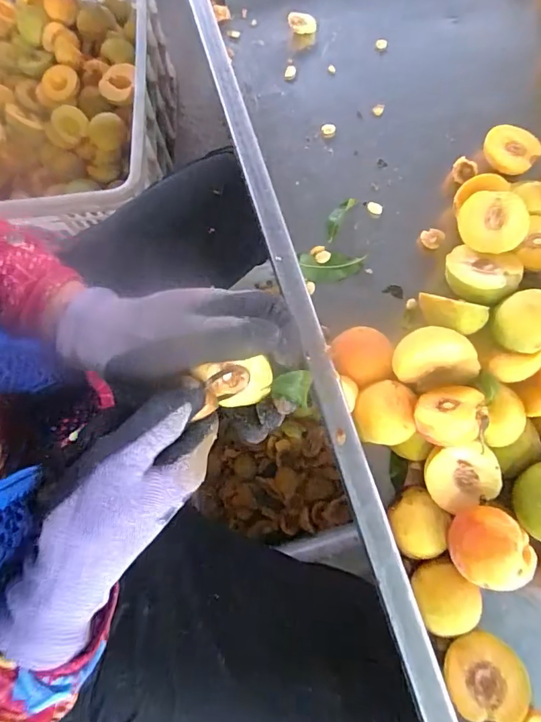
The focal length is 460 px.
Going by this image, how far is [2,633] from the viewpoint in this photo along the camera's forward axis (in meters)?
0.25

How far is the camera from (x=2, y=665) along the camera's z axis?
9.63 inches

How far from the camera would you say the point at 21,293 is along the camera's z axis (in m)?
0.29

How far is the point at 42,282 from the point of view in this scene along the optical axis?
292mm

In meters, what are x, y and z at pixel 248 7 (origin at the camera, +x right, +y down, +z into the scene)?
(-0.026, -0.435, 0.504)

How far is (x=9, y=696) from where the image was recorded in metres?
0.24

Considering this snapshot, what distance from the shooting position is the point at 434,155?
480mm

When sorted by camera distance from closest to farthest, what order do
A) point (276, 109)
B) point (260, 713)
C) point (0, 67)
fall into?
point (260, 713), point (276, 109), point (0, 67)

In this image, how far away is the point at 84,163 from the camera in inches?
29.70

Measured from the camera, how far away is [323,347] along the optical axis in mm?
387

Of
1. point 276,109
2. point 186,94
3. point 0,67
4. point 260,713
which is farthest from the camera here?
point 186,94

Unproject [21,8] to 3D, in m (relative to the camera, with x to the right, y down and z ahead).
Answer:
(-0.453, -0.655, 0.773)

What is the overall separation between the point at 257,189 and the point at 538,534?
0.37 meters

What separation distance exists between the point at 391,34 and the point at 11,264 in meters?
0.49

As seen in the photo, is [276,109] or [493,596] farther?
[276,109]

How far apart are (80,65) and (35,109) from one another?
10.8 cm

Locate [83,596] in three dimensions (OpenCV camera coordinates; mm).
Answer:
(-96, 117, 263)

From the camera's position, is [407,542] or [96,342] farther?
[407,542]

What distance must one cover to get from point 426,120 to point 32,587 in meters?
0.54

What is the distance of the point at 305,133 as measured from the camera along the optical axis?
0.47 m

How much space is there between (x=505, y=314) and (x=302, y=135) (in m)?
0.28

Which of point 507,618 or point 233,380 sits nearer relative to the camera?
point 233,380

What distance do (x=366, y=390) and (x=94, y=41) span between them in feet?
2.36
